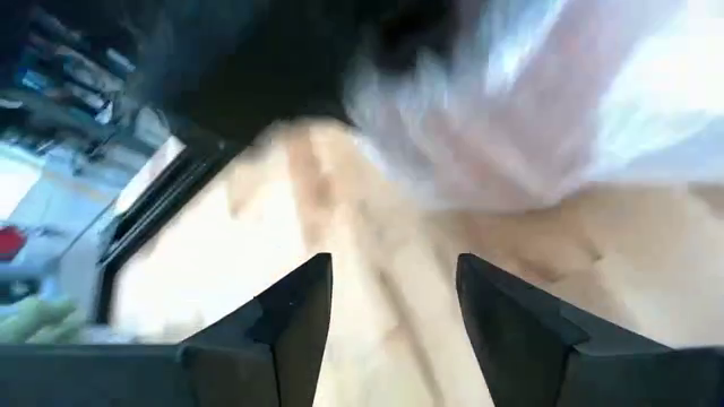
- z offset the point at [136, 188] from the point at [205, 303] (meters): 0.23
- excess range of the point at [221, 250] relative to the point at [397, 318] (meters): 0.16
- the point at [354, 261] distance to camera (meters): 0.28
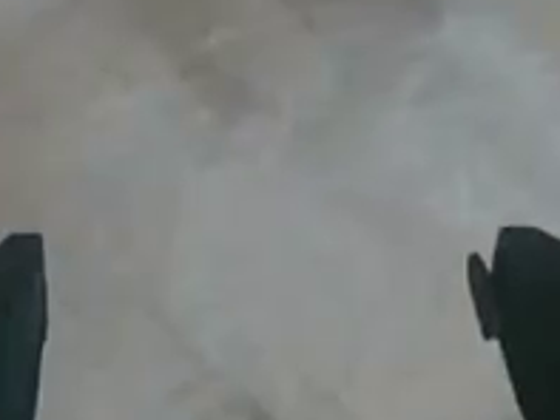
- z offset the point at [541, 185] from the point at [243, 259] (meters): 0.04
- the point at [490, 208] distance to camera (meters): 0.30
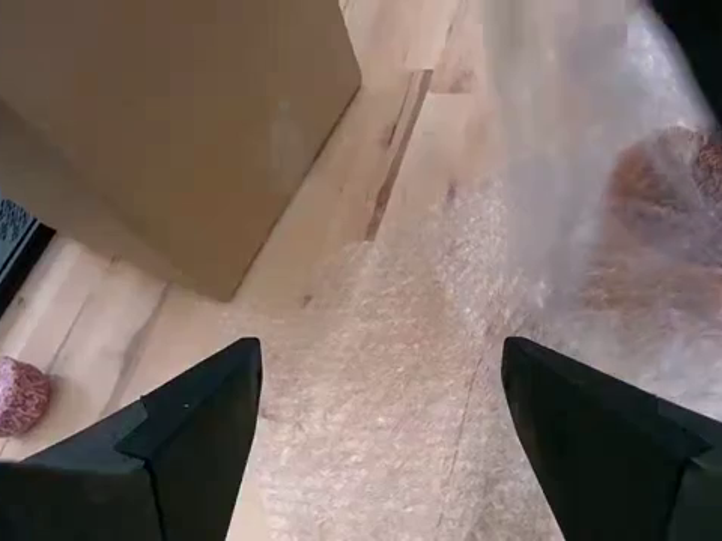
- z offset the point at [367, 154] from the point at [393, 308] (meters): 0.08
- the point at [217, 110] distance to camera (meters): 0.33
